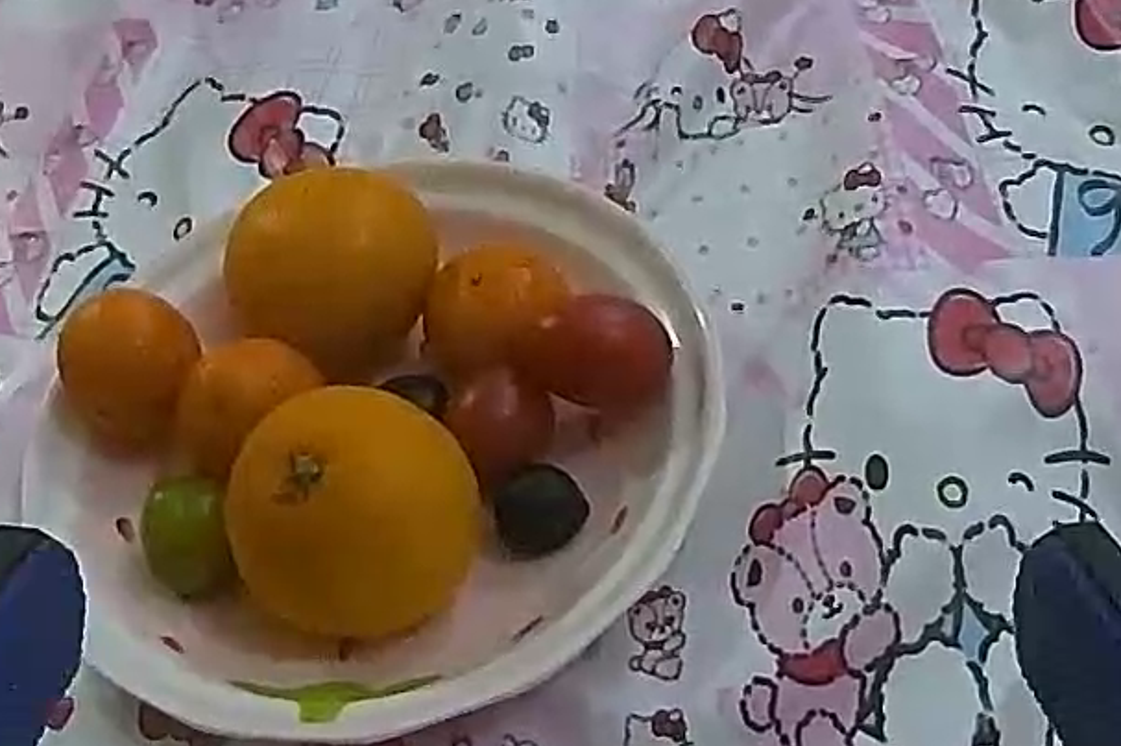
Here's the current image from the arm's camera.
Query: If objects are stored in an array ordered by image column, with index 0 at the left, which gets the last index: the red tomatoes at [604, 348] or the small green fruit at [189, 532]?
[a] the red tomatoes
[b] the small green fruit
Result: [a] the red tomatoes
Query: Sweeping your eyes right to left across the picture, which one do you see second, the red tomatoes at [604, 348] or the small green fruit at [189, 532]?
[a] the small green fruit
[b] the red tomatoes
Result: [a] the small green fruit
